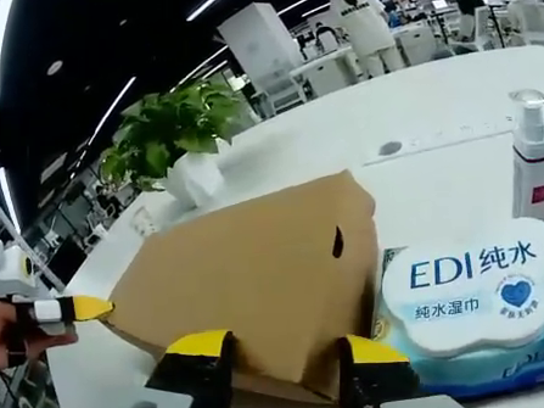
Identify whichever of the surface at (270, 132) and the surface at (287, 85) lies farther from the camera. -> the surface at (287, 85)
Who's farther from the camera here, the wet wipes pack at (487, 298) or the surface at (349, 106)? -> the surface at (349, 106)
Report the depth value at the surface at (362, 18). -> 1887 mm
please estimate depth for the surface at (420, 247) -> 135 mm
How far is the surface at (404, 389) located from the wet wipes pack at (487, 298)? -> 62 mm
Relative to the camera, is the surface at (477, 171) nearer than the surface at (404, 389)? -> no
